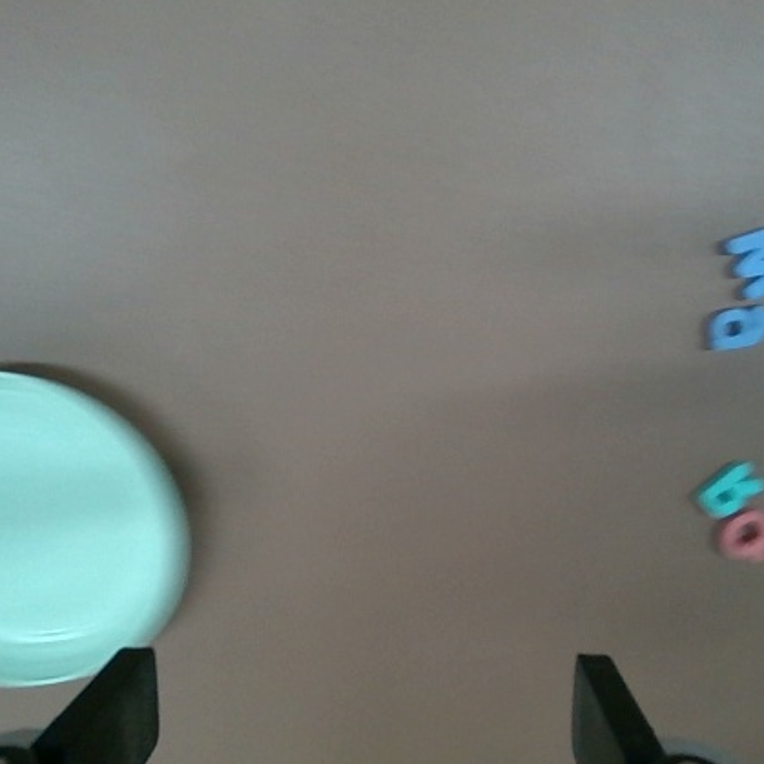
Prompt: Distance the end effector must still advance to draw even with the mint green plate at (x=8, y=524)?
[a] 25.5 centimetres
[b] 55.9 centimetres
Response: a

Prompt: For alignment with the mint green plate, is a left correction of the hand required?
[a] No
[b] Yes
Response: b

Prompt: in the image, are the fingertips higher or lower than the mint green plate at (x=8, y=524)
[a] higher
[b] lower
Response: b

